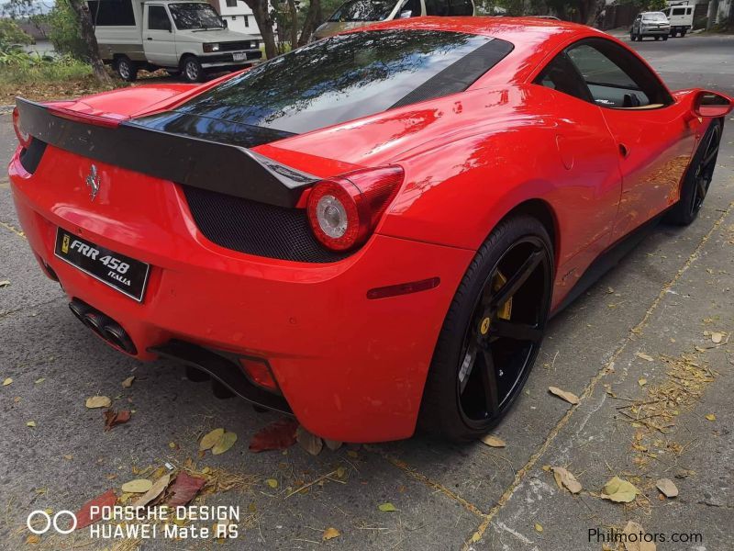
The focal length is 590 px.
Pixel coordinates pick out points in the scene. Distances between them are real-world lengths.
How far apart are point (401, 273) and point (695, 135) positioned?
3131 millimetres

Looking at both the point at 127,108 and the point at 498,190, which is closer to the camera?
the point at 498,190

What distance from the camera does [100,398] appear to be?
240 cm

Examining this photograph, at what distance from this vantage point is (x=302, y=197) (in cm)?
160

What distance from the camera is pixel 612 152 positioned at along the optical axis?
2.66m

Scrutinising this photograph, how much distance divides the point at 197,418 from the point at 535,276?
1453 millimetres

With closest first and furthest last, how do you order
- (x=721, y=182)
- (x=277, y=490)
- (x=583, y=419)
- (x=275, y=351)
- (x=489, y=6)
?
1. (x=275, y=351)
2. (x=277, y=490)
3. (x=583, y=419)
4. (x=721, y=182)
5. (x=489, y=6)

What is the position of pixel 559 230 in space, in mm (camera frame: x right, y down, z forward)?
(774, -179, 2385)

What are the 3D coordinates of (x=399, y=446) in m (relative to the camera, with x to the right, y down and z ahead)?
(0.12, 0.63, 2.19)

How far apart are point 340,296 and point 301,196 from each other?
0.29 meters

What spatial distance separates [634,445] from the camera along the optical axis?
2219 mm

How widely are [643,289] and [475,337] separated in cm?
188

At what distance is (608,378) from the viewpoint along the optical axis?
104 inches

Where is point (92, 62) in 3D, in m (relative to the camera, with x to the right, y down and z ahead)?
(-5.87, -4.54, 12.65)

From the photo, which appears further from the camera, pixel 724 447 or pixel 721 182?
pixel 721 182

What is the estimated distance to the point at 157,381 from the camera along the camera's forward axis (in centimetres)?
252

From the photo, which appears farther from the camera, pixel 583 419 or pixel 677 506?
pixel 583 419

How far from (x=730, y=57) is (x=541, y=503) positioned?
2234 cm

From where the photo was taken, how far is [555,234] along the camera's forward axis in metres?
2.41

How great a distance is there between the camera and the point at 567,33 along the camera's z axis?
278 centimetres

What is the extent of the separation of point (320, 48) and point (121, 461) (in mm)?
2046

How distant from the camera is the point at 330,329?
5.23 ft

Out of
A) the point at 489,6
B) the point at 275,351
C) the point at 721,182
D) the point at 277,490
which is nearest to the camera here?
the point at 275,351
